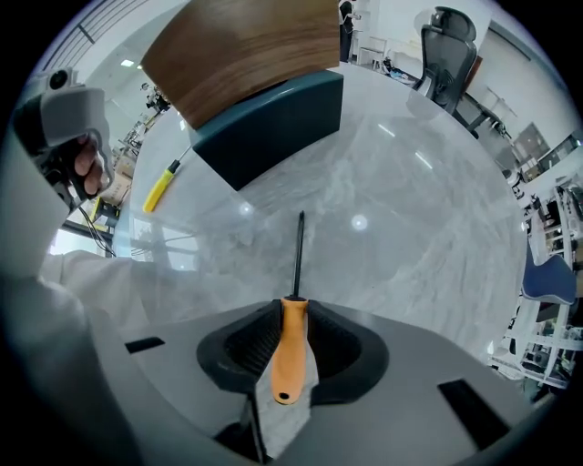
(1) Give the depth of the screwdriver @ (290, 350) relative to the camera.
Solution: 10.4 cm
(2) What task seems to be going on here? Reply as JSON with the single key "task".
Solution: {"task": "handling screwdrivers on a table with a gripper"}
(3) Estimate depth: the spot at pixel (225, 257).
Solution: 13.2 cm
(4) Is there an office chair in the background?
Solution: Yes, there is a dark office chair in the background.
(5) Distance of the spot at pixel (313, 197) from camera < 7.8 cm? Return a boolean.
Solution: false
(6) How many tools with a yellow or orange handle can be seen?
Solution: Two tools
